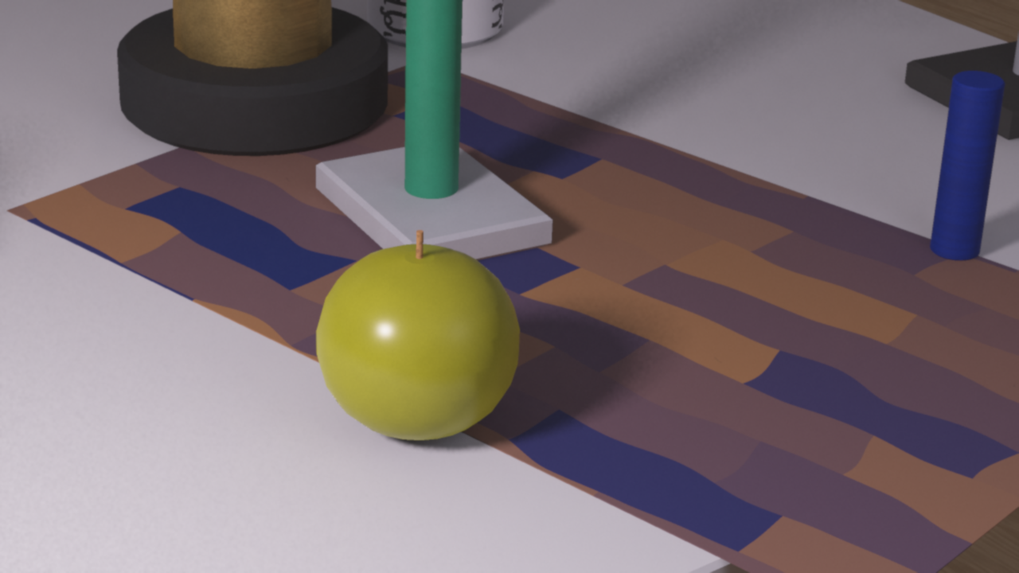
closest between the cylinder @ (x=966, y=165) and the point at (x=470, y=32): cylinder @ (x=966, y=165)
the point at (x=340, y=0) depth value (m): 1.19
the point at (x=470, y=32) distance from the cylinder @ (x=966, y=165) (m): 0.32
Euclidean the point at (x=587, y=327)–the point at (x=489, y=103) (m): 0.24
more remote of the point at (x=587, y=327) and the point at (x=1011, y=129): point at (x=1011, y=129)
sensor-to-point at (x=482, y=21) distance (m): 1.12
